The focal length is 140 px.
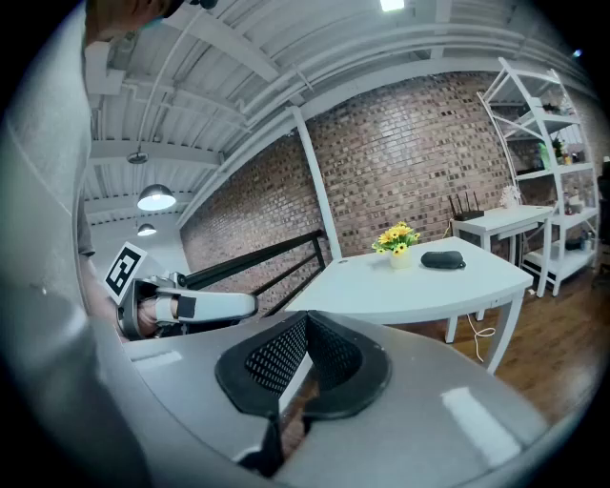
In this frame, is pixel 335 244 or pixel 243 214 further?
pixel 243 214

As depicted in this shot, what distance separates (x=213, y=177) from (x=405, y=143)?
3.076m

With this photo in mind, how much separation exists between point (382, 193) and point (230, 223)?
257.1cm

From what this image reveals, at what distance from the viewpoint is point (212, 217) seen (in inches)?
114.11

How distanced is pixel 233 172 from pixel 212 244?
1.825 meters

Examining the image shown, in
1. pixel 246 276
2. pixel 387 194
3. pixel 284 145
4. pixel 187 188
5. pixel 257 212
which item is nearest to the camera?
pixel 387 194

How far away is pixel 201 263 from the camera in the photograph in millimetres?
3663

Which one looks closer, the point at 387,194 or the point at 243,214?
the point at 387,194

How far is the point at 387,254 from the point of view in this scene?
2.491 feet

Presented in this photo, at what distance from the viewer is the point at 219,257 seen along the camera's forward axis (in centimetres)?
301.2

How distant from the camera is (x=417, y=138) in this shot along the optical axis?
3.345 ft

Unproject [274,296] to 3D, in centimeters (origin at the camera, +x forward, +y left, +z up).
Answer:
(235.2, 55.8, -97.2)

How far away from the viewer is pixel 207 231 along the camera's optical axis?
3123mm

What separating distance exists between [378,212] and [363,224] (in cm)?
20.5

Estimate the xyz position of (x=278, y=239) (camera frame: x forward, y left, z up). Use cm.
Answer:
(205.9, 40.0, 1.3)

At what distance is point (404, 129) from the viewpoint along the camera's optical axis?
1.055 metres

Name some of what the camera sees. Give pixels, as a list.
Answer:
- case (443, 258)

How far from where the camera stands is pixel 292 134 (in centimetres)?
164.3
